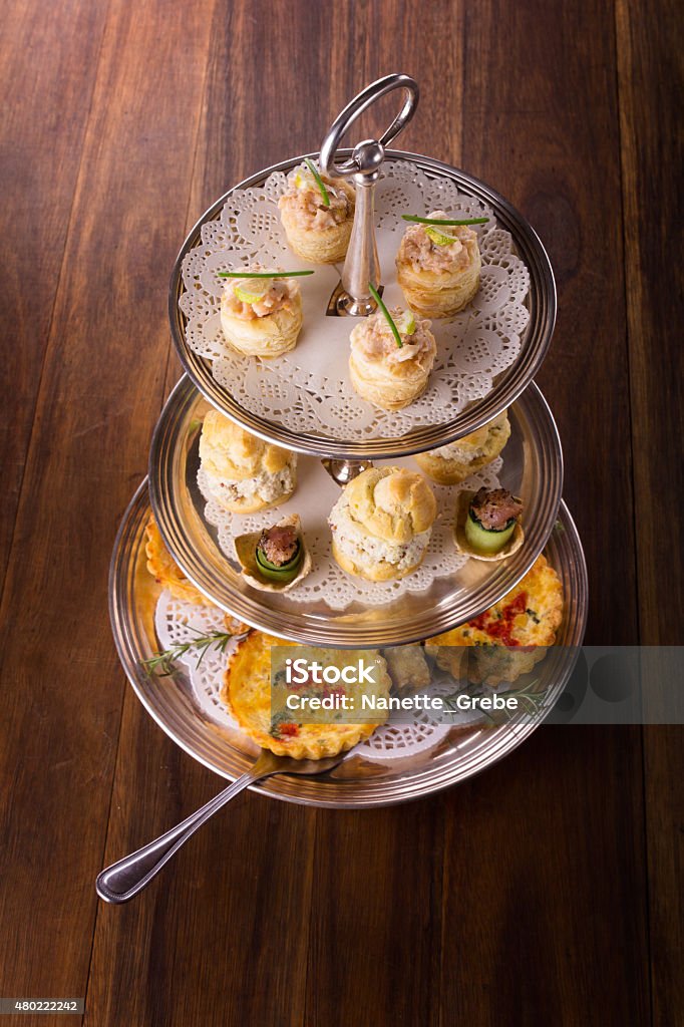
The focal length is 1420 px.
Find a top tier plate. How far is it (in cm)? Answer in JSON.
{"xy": [323, 348], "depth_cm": 67.1}
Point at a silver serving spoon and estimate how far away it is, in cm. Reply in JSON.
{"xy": [174, 839], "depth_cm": 75.2}
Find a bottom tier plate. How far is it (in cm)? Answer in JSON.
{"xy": [360, 764], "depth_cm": 80.8}
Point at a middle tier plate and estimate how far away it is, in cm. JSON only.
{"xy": [313, 503], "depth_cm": 76.1}
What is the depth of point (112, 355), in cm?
96.4
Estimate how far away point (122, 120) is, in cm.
104.2
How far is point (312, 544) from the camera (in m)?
0.74
